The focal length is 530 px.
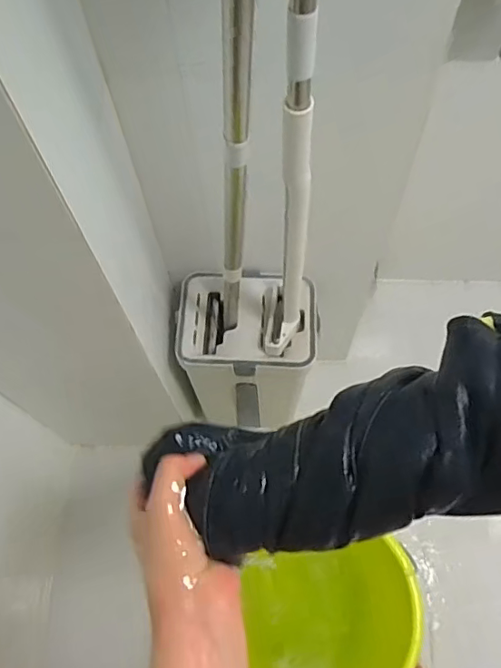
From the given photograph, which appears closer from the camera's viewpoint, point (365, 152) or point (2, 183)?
point (2, 183)

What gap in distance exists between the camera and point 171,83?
2.044ft

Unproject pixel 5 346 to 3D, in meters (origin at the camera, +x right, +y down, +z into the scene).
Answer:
(-0.400, 0.020, 0.869)

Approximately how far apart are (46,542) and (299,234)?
75.0 centimetres

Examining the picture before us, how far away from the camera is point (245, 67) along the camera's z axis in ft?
1.46

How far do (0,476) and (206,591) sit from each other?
67.0 centimetres

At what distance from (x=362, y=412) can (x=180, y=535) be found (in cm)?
13.7

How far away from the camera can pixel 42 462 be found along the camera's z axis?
995mm

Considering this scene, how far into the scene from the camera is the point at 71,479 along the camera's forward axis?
1.08 metres

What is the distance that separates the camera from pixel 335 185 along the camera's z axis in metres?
1.03

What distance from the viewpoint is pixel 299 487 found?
0.32m

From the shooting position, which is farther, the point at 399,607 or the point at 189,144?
the point at 399,607

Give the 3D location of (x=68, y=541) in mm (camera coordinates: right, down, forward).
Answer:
(-362, 413, 1059)

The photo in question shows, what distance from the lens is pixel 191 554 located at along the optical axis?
1.079ft

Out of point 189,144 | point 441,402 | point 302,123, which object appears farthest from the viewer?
point 189,144

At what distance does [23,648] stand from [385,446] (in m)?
0.93

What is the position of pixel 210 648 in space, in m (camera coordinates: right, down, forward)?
(-0.023, 0.182, 0.307)

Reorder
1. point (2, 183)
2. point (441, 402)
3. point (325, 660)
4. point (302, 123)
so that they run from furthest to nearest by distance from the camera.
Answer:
point (325, 660) > point (2, 183) > point (302, 123) > point (441, 402)

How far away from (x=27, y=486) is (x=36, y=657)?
314mm

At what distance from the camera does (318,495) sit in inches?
12.52

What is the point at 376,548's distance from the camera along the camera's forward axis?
1.06 meters

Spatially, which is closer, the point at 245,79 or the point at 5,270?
the point at 245,79

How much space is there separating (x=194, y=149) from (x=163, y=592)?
22.23 inches
